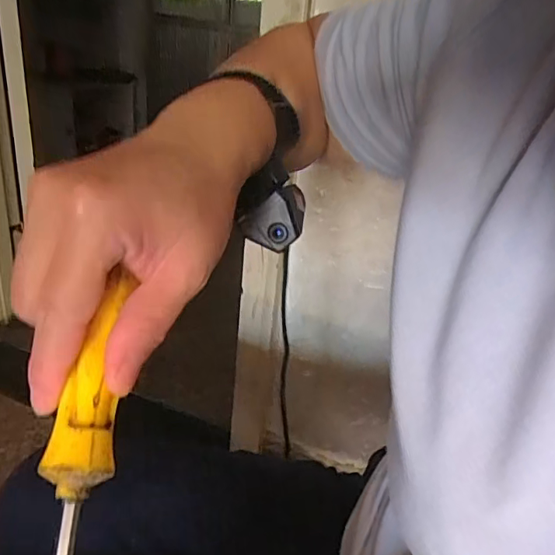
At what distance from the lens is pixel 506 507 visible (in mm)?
192

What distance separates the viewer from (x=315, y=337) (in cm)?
73.6

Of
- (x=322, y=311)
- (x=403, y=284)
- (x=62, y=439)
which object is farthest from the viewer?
(x=322, y=311)

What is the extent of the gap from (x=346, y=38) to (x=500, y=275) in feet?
0.616

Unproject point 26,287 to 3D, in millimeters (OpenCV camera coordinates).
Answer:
(-98, 4, 200)

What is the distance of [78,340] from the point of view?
0.618ft

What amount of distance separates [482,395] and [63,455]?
163 millimetres

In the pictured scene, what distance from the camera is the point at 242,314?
0.786 meters

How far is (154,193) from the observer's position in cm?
20.0

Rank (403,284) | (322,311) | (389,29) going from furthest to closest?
1. (322,311)
2. (389,29)
3. (403,284)

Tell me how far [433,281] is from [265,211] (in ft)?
0.334

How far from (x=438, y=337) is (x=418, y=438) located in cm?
4.4

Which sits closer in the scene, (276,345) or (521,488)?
(521,488)

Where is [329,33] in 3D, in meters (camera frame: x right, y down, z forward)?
(0.033, -0.158, 0.330)

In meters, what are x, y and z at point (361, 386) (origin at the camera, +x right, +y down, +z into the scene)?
(0.119, 0.155, 0.726)

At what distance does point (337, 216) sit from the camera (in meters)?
0.667

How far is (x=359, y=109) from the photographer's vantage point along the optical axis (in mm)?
308

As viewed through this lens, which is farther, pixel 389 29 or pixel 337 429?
pixel 337 429

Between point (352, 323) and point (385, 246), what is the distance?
121mm

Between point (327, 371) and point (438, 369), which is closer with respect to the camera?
point (438, 369)

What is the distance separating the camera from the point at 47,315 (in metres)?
0.182

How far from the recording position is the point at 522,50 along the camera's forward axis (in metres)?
0.215

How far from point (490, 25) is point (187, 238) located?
15.9 centimetres
